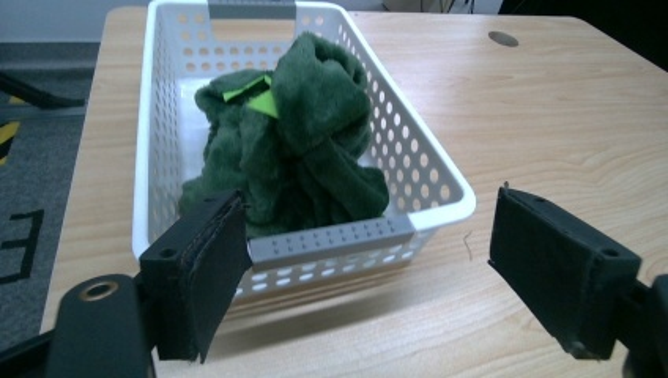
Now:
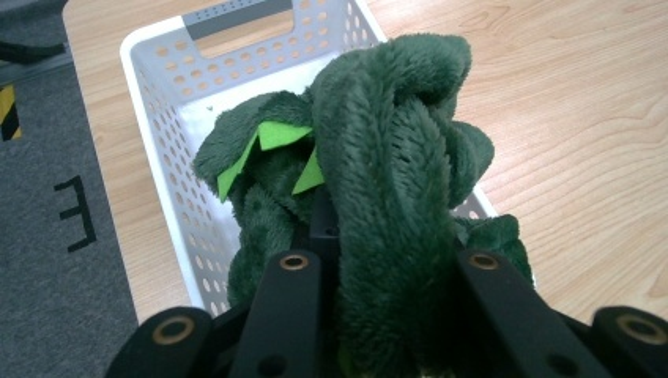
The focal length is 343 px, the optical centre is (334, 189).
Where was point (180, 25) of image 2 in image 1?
[203, 2]
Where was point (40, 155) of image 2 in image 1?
[13, 184]
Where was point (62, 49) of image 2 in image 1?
[82, 103]
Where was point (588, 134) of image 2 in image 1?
[534, 166]
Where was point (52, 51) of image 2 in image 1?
[72, 103]
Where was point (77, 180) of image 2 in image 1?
[39, 214]
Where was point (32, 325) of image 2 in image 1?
out of view
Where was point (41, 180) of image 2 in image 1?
[2, 206]
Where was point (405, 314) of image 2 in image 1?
moved
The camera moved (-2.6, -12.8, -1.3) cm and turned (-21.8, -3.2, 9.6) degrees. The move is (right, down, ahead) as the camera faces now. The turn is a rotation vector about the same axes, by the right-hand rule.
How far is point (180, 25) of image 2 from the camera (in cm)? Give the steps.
Match in image 1: (203, 2)
Lens distortion: small
With the camera's turn undone = (203, 2) rotated by (21.8, 3.2, -9.6) degrees = (132, -178)
Parallax in y = -178 - 25 = -203 px
Pixels from centre = -178 - 189 = -367 px
Depth = (focal length · move down - pixels from centre · move ahead) / parallax = (343 · (-12.8) - (-367) · (-1.3)) / (-203) = (-4390.4 - 477.1) / (-203) = -4867.5 / (-203) = 24.0 cm
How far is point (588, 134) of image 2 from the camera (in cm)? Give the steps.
Match in image 1: (534, 166)
Lens distortion: small
With the camera's turn undone = (534, 166) rotated by (21.8, 3.2, -9.6) degrees = (569, -22)
Parallax in y = -22 - 134 = -156 px
Pixels from centre = -22 - 189 = -211 px
Depth = (focal length · move down - pixels from centre · move ahead) / parallax = (343 · (-12.8) - (-211) · (-1.3)) / (-156) = (-4390.4 - 274.3) / (-156) = -4664.7 / (-156) = 29.9 cm
